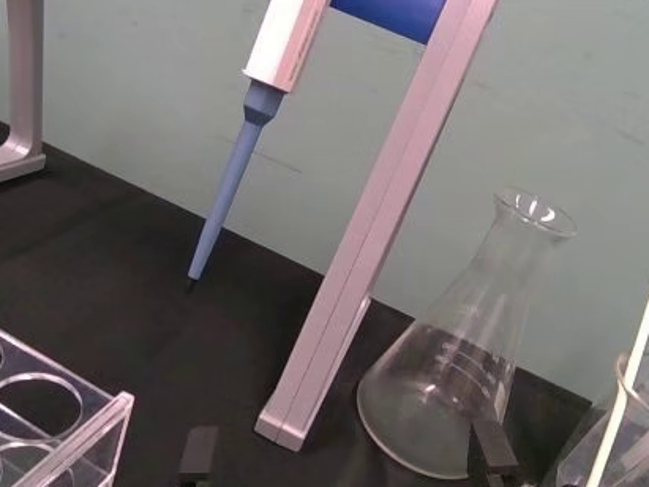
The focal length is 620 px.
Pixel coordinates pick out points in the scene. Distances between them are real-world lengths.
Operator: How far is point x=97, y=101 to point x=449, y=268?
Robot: 0.504 m
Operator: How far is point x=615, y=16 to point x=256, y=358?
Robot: 0.480 m
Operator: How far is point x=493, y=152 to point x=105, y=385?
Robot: 0.490 m
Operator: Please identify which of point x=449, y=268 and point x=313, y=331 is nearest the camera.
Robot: point x=313, y=331
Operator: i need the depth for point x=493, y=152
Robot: 0.670 m
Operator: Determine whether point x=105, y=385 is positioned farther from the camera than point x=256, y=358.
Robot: no
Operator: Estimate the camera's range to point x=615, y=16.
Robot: 0.593 m
